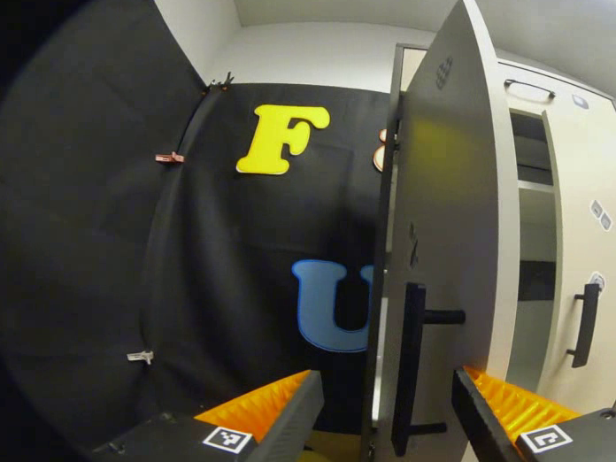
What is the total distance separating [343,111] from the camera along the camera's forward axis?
1017 mm

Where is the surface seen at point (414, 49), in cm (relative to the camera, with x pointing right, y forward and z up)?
(18.7, 45.0, 44.0)

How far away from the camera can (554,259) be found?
515 millimetres

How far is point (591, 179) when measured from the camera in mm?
295

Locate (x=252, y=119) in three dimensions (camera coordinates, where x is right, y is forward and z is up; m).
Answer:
(-0.230, 0.979, 0.466)

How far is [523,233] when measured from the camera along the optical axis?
55.3cm

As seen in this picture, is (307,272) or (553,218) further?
(307,272)

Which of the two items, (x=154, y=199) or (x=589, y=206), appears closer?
(x=589, y=206)

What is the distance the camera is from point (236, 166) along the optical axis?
3.055 ft

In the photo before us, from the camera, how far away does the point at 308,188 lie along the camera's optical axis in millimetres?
933

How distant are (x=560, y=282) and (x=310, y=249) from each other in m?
0.706

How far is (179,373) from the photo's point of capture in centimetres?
77.9

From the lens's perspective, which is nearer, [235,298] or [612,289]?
[612,289]

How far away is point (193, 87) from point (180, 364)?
42.15 inches

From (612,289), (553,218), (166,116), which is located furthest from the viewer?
(166,116)

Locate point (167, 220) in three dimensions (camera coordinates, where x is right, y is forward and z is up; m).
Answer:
(-0.457, 0.834, 0.039)

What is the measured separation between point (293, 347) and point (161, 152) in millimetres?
814

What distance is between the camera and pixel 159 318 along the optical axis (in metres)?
0.796

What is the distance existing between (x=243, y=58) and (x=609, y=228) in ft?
5.053

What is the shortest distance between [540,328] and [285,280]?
0.754 metres

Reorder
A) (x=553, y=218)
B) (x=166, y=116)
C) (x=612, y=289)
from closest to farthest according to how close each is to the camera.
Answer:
(x=612, y=289)
(x=553, y=218)
(x=166, y=116)

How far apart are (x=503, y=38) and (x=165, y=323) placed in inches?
96.61

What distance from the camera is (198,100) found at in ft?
3.086
